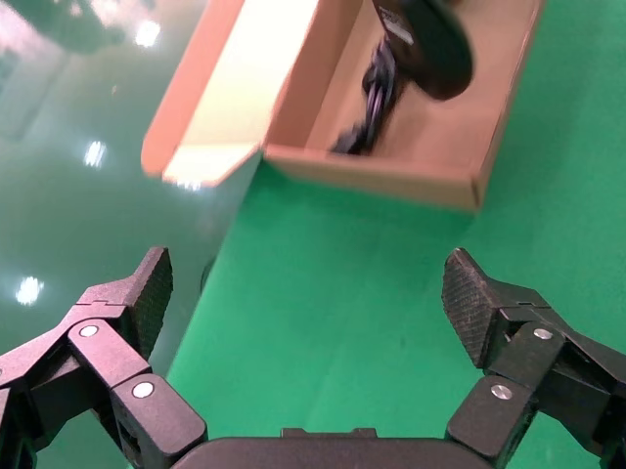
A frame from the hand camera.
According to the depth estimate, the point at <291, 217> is 389 mm from the camera.
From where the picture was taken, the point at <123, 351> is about 96 mm away.
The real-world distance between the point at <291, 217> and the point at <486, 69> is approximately 199 mm.
